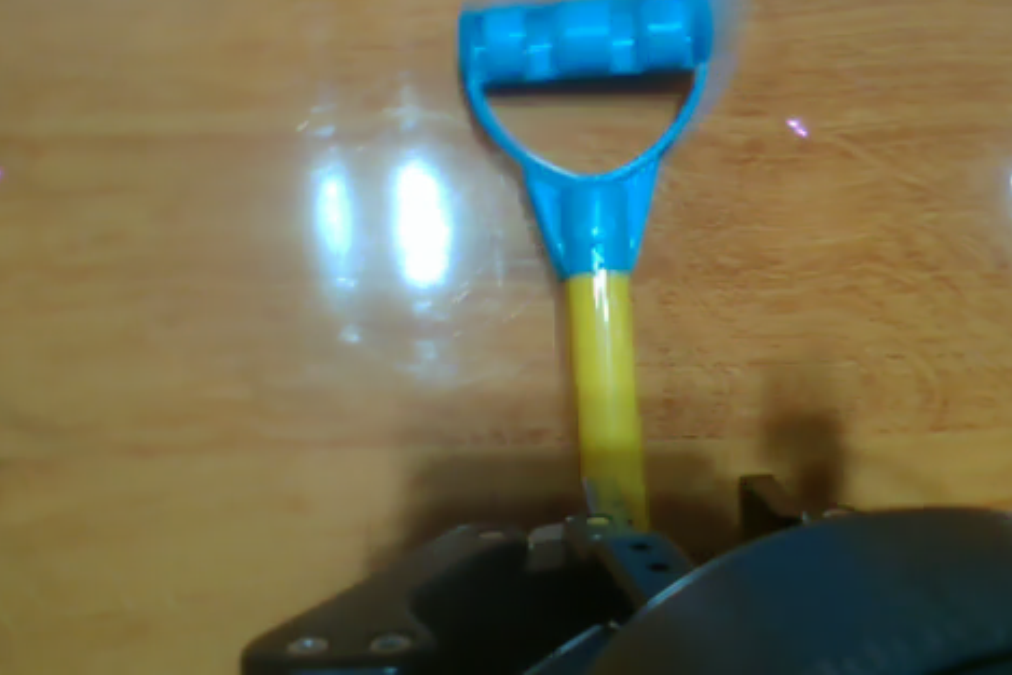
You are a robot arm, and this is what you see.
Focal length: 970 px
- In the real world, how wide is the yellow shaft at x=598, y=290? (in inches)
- 0.7in
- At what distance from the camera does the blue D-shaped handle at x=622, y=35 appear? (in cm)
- 30.4cm
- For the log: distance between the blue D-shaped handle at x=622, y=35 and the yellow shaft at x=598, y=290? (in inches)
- 3.1in
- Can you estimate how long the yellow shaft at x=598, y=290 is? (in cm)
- 6.7cm
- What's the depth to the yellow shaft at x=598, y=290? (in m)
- 0.303m
